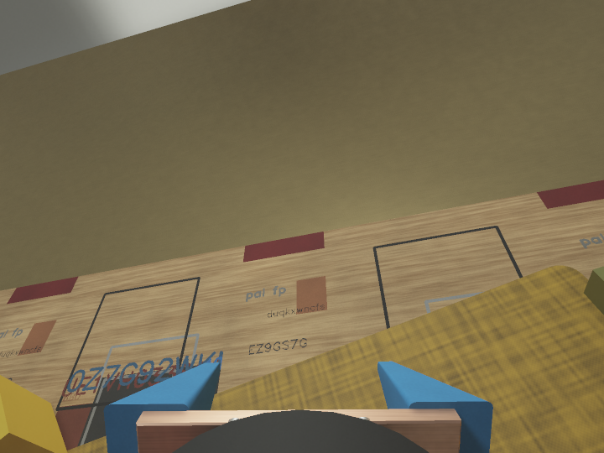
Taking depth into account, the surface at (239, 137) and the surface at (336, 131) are two feet apart.
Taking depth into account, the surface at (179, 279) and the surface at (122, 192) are seven feet apart.
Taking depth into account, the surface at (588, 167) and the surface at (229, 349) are five feet apart.
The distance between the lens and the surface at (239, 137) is seven feet.
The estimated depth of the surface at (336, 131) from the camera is seven feet.
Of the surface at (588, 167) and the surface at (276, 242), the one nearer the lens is the surface at (276, 242).
